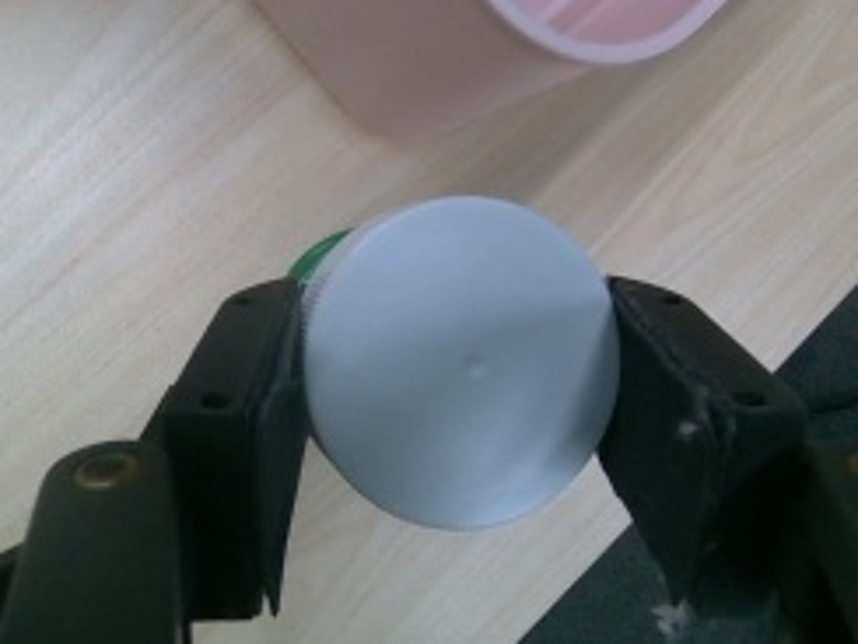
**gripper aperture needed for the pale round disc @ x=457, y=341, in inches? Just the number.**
1.5

